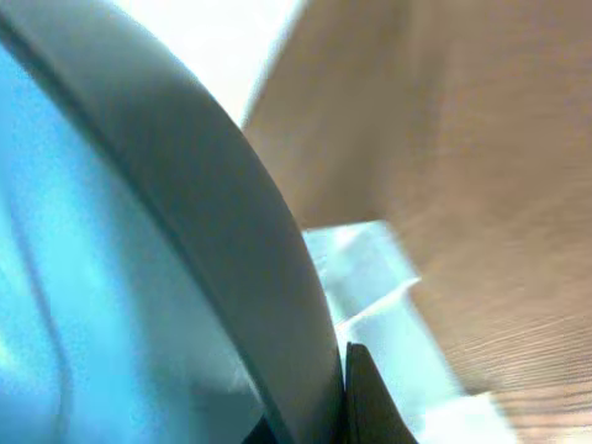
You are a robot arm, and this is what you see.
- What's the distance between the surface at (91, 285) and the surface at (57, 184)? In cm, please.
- 3.1 cm
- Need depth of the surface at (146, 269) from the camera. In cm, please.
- Its depth is about 11.1 cm.
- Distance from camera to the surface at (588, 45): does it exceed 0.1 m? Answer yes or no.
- Yes
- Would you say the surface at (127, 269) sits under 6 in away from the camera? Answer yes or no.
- Yes
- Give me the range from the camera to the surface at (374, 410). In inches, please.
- Somewhere near 2.5 in.
